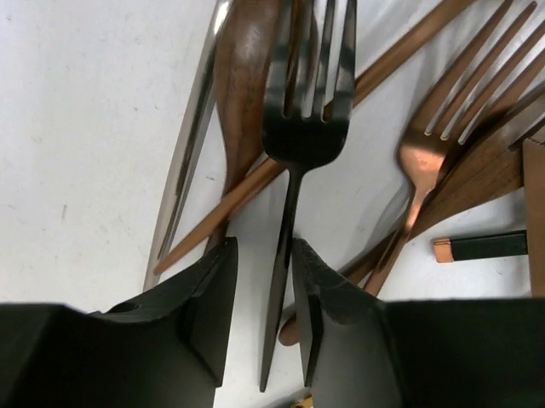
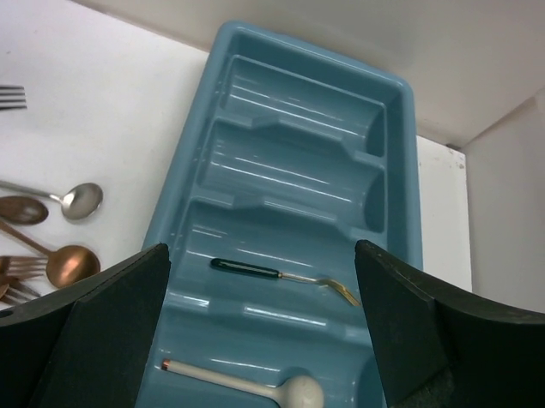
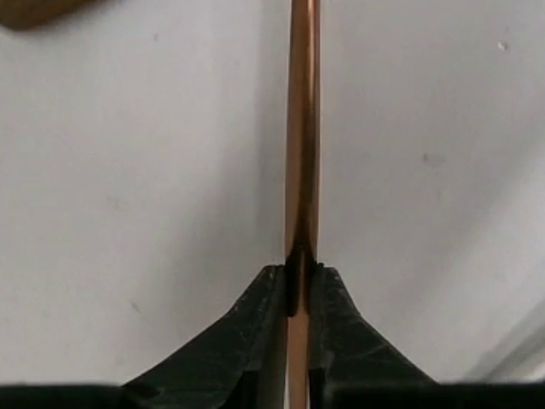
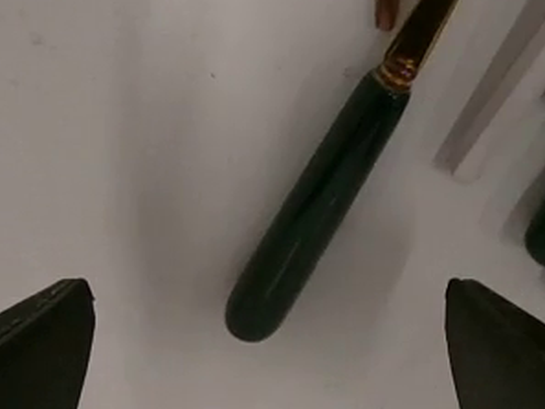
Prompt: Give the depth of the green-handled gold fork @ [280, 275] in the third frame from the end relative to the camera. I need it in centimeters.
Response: 41.8 cm.

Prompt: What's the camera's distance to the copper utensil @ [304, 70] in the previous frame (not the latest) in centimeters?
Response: 12.9 cm.

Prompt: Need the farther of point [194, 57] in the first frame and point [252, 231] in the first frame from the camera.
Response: Point [252, 231] in the first frame.

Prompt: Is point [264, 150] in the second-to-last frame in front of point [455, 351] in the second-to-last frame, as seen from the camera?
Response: Yep.

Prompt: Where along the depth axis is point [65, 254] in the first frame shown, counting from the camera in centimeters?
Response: 17.7 cm.

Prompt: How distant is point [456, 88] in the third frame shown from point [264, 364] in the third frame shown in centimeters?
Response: 7.6 cm.

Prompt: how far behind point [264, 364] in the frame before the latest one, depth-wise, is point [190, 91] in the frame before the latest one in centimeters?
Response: 5.0 cm.

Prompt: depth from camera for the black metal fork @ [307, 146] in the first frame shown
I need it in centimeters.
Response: 11.4 cm.

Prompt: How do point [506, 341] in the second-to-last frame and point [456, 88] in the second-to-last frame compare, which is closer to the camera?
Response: Point [456, 88] in the second-to-last frame.

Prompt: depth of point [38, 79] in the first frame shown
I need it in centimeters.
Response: 13.2 cm.

